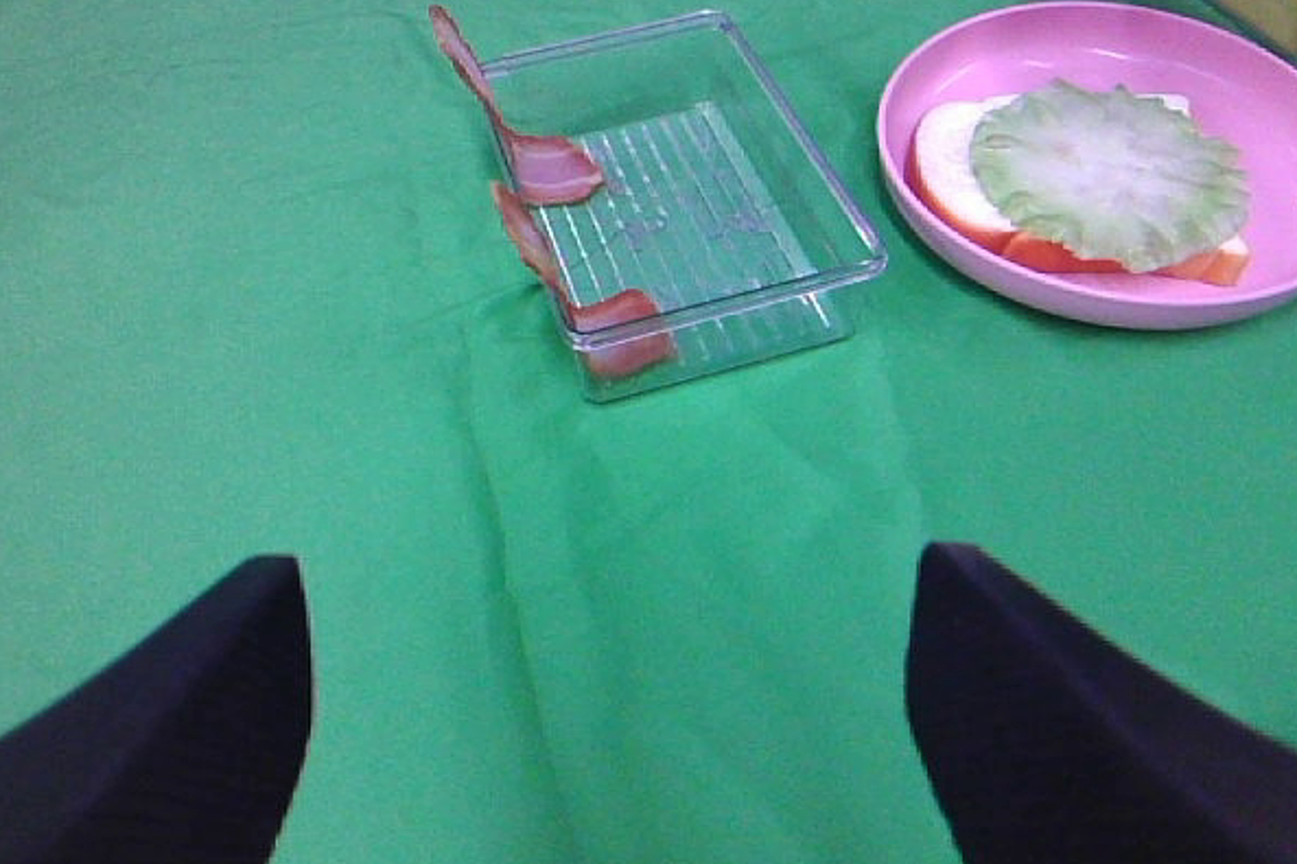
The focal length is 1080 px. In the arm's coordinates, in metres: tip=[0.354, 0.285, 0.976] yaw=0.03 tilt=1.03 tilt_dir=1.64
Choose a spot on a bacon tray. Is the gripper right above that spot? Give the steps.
Bacon tray: pixel (784, 193)
Spot straight below the gripper: below the picture
Gap right in the picture ≈ 0.075 m
Gap up in the picture ≈ 0.324 m
Picture right, in the arm's axes = (cos(yaw), sin(yaw)) = (cos(0.03), sin(0.03)) = (1.000, 0.030)
Picture up, in the arm's axes = (-sin(yaw), cos(yaw)) = (-0.030, 1.000)
Move = gap right × picture right + gap up × picture up = 0.075 × (1.000, 0.030) + 0.324 × (-0.030, 1.000) = (0.065, 0.326) m
New position = tip + move = (0.354, 0.285) + (0.065, 0.326) = (0.419, 0.611) m
Length of the move = √(0.065² + 0.326²) = 0.332 m
Lined up (within 0.02 m)? 0.332 ≥ 0.02, so no
